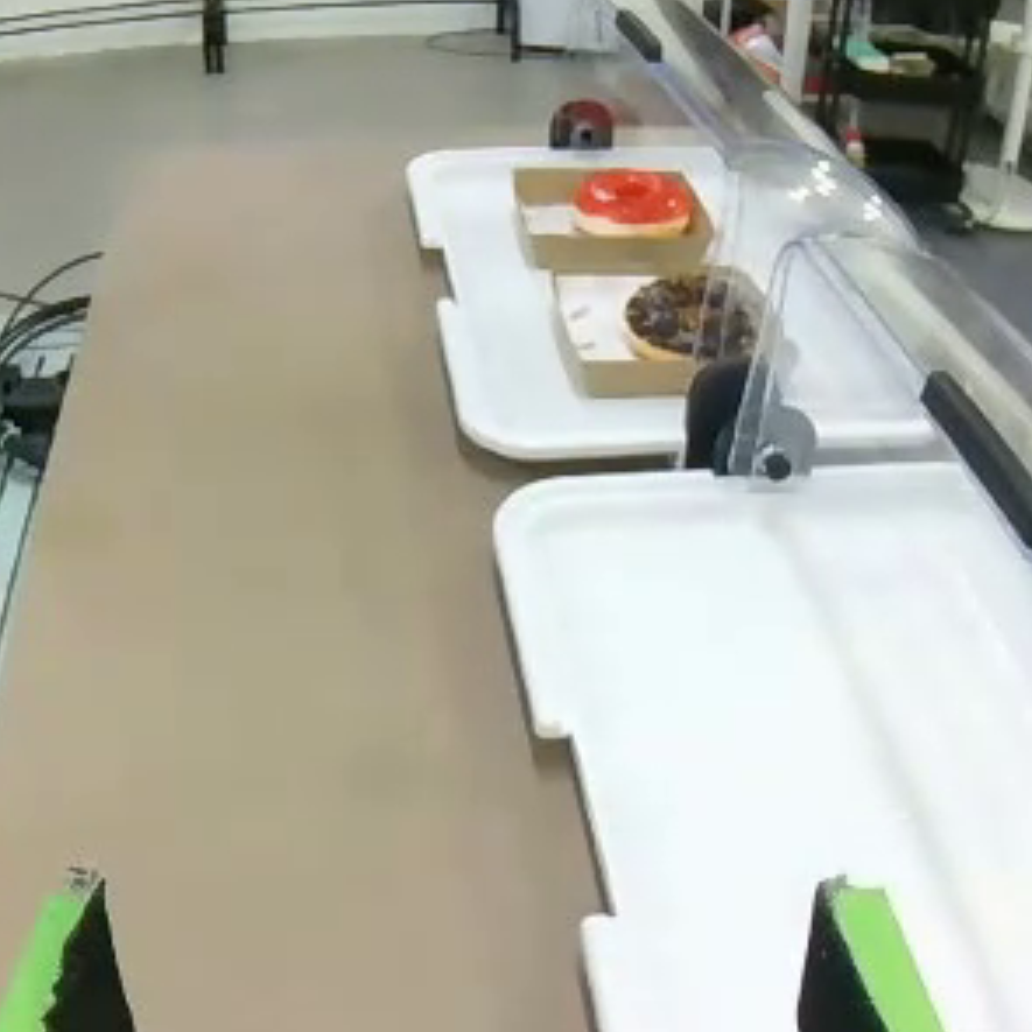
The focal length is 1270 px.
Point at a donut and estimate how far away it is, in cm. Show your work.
Pixel: (620, 204)
Edge pixels: (575, 204), (690, 204)
Span in pixels = 690 − 575 = 115 px
Actual span ≈ 9.0 cm
Depth = focal length × actual span / span in pixels = 1270 × 9.0 / 115 = 99.4 cm
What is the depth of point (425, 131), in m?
3.31
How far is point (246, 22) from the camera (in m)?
3.95
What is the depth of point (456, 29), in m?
4.00
